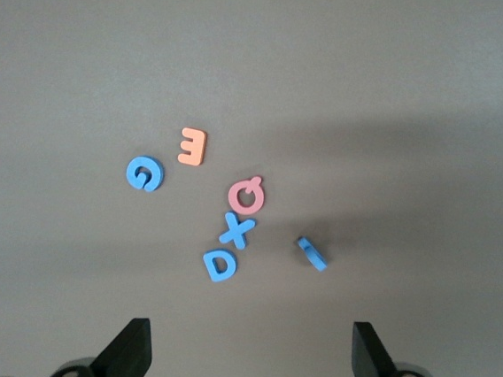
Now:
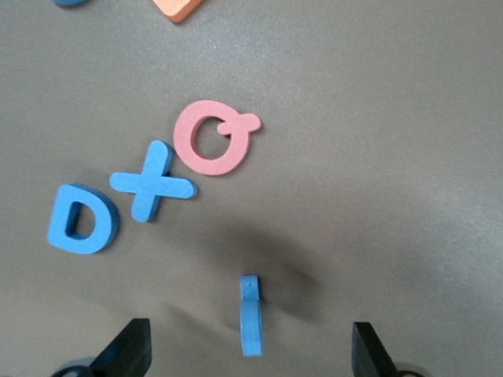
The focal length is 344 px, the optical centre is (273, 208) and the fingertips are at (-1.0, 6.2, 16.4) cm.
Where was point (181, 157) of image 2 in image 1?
[240, 212]
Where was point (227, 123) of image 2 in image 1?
[248, 187]
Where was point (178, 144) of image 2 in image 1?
[235, 208]
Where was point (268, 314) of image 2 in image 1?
[320, 248]
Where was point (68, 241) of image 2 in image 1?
[221, 275]
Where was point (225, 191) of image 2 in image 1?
[266, 213]
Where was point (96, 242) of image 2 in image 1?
[231, 268]
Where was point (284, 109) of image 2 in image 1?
[266, 164]
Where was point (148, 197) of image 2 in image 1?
[239, 237]
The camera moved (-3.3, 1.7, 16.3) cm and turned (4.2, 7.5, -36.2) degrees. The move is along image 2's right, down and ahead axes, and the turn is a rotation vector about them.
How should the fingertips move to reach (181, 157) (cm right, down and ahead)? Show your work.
In image 1: (240, 212)
Lens distortion: small
Corrected for the turn = (240, 212) rotated by (-4.2, -7.5, 36.2) degrees = (193, 201)
Disparity in y = 201 - 157 = 44 px
Pixels from centre = 201 - 208 = -7 px
Depth = (focal length · move down - pixels from centre · move ahead) / disparity = (344 · 1.7 - (-7) · 16.3) / 44 = (584.8 - (-114.1)) / 44 = 698.9 / 44 = 15.9 cm
Right of the camera = (x - centre x) · depth / focal length = (181 - 273) · 15.9 / 344 = -4.3 cm
Down from the camera = (y - centre y) · depth / focal length = (157 - 208) · 15.9 / 344 = -2.4 cm
From the fingertips = (right, down, depth) - fingertips = (-4.3, -2.4, 15.9) - (-1.0, 6.2, 16.4) = (-3.3, -8.6, -0.5) cm
Between the fingers? no
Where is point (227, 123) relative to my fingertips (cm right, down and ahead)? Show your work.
In image 1: (248, 187)
Lens distortion: small
Corrected for the turn = (248, 187) rotated by (-4.2, -7.5, 36.2) degrees = (215, 186)
Disparity in y = 186 - 123 = 63 px
Pixels from centre = 186 - 208 = -22 px
Depth = (focal length · move down - pixels from centre · move ahead) / disparity = (344 · 1.7 - (-22) · 16.3) / 63 = (584.8 - (-358.6)) / 63 = 943.4 / 63 = 15.0 cm
Right of the camera = (x - centre x) · depth / focal length = (227 - 273) · 15.0 / 344 = -2.0 cm
Down from the camera = (y - centre y) · depth / focal length = (123 - 208) · 15.0 / 344 = -3.7 cm
From the fingertips = (right, down, depth) - fingertips = (-2.0, -3.7, 15.0) - (-1.0, 6.2, 16.4) = (-1.0, -9.9, -1.4) cm
Between the fingers? no
